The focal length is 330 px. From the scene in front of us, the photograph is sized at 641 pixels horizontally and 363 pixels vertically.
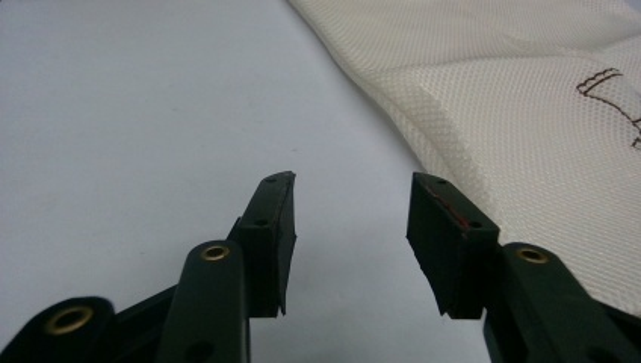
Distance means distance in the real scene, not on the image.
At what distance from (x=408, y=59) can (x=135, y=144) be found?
20.9 centimetres

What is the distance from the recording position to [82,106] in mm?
195

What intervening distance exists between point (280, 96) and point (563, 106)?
0.624 ft

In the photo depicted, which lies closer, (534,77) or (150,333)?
(150,333)

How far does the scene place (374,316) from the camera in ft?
0.447

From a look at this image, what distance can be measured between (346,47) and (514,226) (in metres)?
0.180

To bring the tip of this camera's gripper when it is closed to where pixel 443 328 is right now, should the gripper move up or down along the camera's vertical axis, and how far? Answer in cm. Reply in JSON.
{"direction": "down", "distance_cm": 5.4}

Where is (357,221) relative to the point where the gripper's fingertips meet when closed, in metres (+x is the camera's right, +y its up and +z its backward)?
(0.009, -0.013, -0.051)

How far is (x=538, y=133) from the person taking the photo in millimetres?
213

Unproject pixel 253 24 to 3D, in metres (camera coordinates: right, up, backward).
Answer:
(-0.057, 0.132, -0.276)

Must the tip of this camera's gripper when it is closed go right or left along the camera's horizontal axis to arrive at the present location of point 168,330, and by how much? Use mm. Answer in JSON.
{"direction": "left", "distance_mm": 33}

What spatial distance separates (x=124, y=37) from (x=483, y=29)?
0.316 metres

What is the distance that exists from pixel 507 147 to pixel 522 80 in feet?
0.176

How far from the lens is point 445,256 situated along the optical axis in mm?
80

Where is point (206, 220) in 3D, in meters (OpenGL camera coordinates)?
(-0.055, -0.018, -0.156)

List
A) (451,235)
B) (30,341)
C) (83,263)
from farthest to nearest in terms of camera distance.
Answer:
(83,263) → (451,235) → (30,341)

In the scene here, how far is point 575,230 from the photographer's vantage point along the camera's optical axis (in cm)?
17.6

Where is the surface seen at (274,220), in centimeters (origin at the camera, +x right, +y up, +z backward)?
(-1.1, -0.9, -7.8)

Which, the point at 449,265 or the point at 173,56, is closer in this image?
the point at 449,265

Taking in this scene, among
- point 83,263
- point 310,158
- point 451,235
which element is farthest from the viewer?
point 310,158

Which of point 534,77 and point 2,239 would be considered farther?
point 534,77

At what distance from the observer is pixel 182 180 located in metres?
0.169

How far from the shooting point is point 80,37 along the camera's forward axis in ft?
0.786

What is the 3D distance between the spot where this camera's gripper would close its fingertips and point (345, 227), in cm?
5.1

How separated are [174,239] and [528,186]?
19.5cm

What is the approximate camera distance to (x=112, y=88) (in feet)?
0.682

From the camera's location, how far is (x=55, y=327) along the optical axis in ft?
0.175
